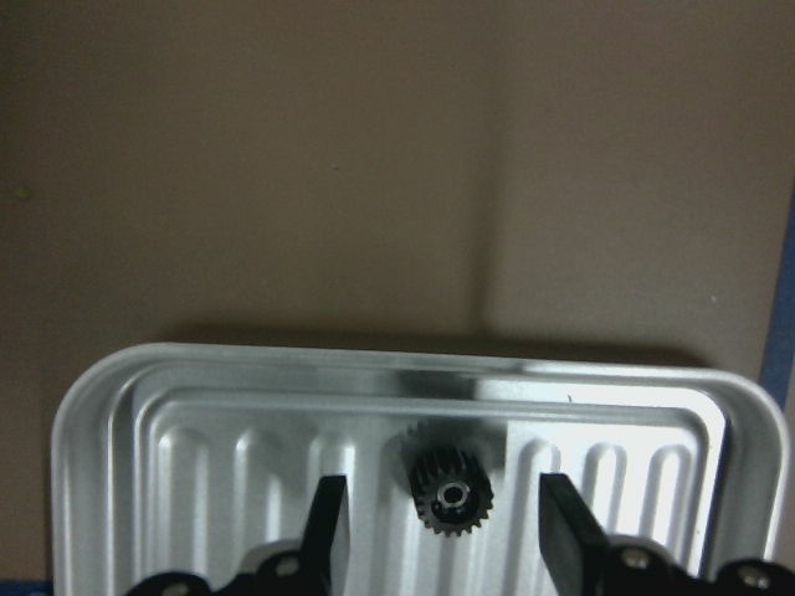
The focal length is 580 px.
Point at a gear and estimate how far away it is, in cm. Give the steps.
Location: (451, 489)
Edges: (440, 447), (462, 530)
Apparent size = √((462 − 440)² + (530 − 447)²) = 86 px
Actual size ≈ 2.2 cm
Depth = focal length × actual size ÷ apparent size = 580 × 2.2 ÷ 86 = 14.8 cm
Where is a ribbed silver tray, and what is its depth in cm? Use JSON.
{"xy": [194, 450], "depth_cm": 15.9}
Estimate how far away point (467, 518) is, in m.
0.157
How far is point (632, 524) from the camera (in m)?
0.176
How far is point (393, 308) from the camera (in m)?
0.160
